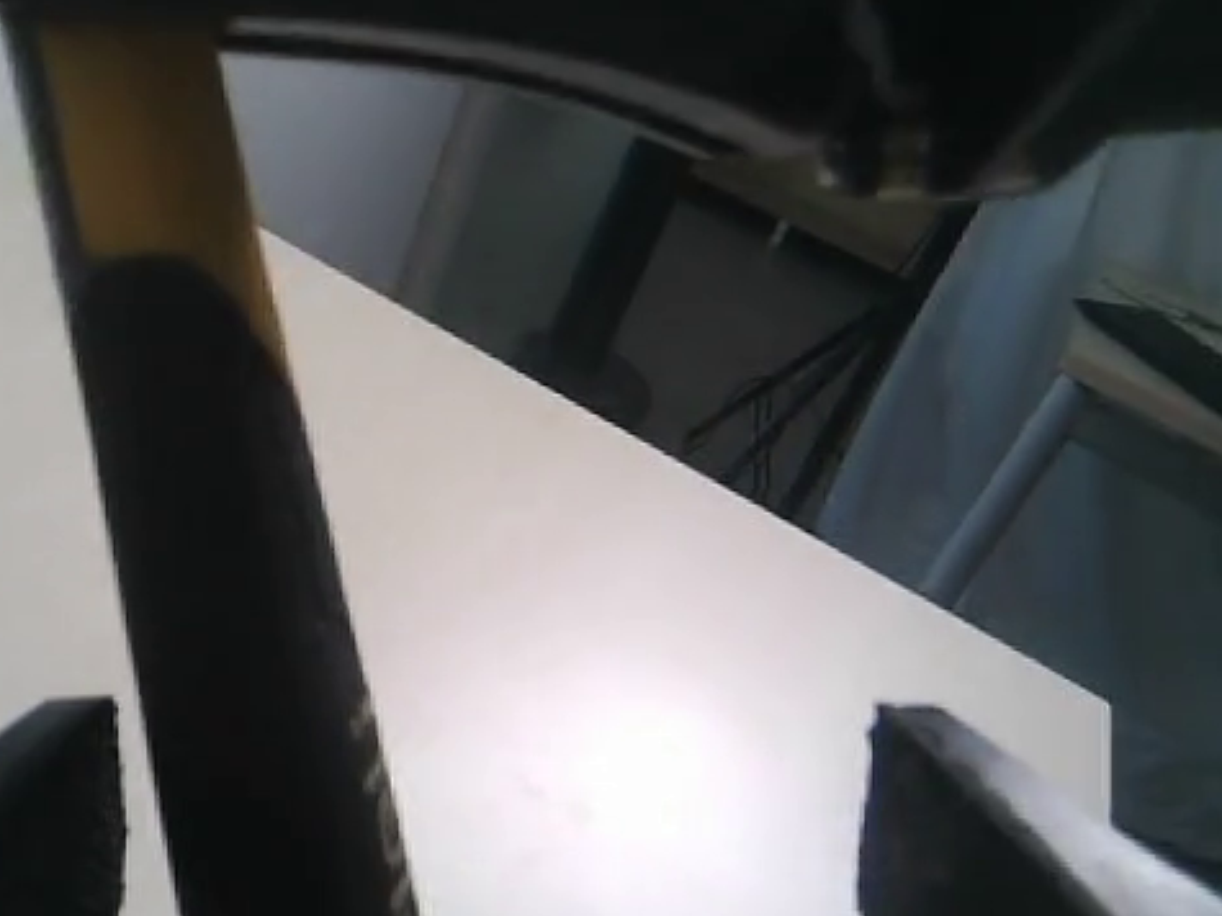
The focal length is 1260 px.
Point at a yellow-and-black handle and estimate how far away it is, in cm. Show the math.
Position in the image: (271, 778)
Edge pixels: (122, 594), (329, 551)
Size in the image = sqrt((329 - 122)**2 + (594 - 551)**2) = 211 px
True size ~ 1.4 cm
Depth = focal length * true size / size in the image = 1260 * 1.4 / 211 = 8.4 cm
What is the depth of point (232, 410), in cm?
8.4
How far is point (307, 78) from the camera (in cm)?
95.1
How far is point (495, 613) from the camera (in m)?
0.518
